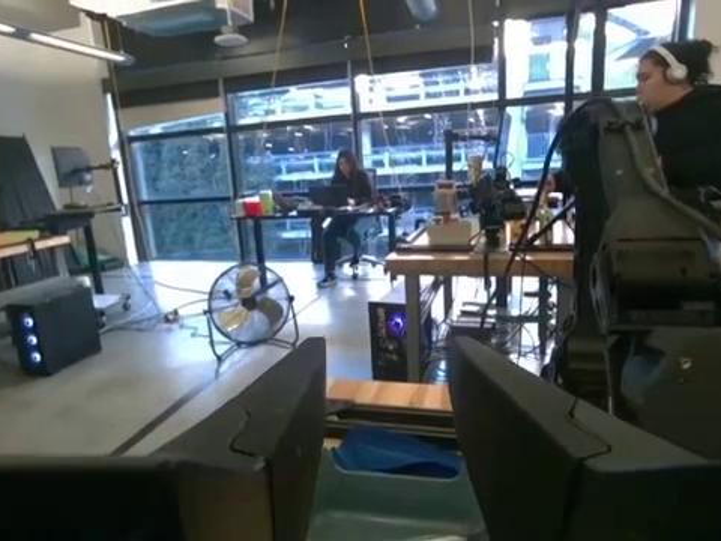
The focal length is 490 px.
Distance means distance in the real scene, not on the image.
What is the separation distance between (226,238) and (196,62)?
1.772 m

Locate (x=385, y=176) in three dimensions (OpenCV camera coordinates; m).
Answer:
(0.226, -0.869, 4.524)

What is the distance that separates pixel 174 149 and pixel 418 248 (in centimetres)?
388.0

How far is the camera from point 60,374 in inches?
125.53

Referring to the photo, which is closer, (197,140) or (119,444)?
(119,444)

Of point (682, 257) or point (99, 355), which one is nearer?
point (682, 257)

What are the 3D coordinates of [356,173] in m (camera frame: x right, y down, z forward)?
(-0.036, -0.846, 4.264)

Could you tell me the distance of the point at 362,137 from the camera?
177.67 inches

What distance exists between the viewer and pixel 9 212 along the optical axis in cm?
353.9

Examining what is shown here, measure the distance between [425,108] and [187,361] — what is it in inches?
113.34

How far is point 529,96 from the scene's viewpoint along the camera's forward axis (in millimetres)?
4038

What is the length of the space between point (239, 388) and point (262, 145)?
2.774 m

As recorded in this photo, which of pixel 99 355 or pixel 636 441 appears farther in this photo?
pixel 99 355

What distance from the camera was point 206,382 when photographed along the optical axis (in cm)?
293.3

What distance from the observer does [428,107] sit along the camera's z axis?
428.8 centimetres

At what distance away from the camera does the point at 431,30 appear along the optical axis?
4.121 m

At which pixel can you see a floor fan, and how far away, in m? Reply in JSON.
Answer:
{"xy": [245, 307], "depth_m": 3.410}

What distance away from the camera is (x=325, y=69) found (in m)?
4.472
